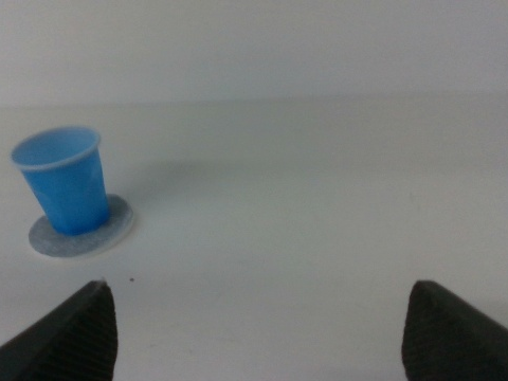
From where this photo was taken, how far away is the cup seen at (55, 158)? 390 millimetres
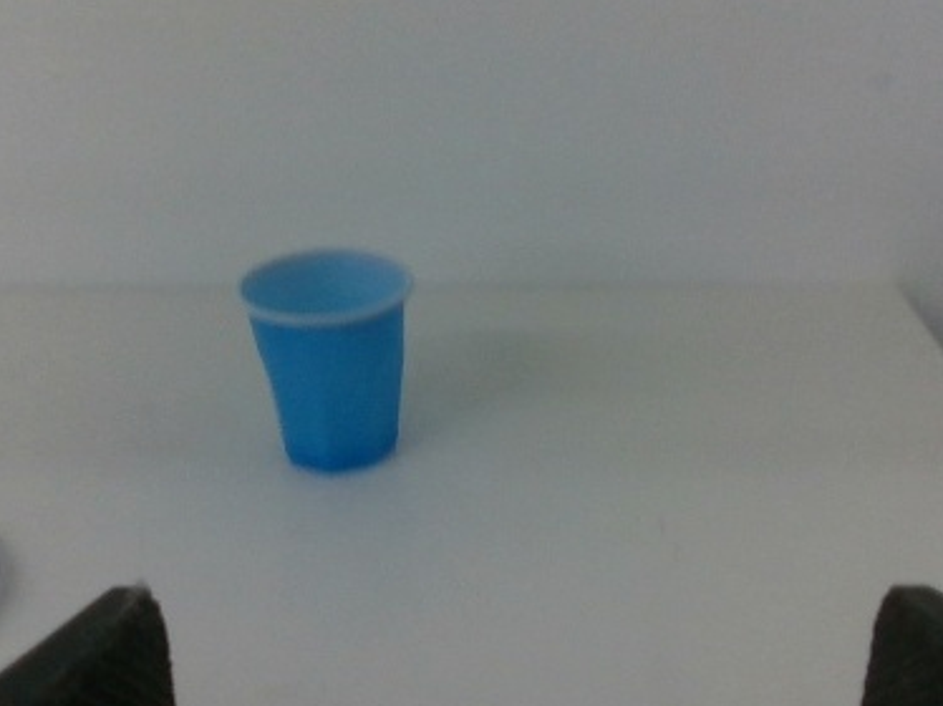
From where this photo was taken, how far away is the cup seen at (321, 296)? 489 millimetres
